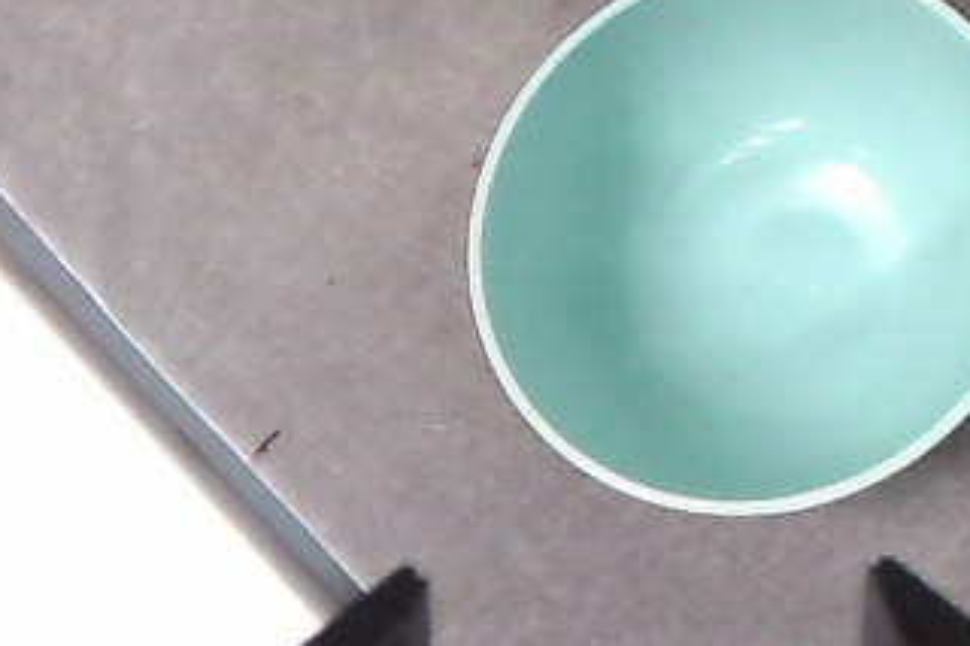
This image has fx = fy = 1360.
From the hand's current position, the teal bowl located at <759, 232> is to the right.
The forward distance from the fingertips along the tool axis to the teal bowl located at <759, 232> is 20.9 cm.
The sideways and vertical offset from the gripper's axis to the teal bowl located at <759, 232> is 2.9 cm to the right and 3.7 cm down.
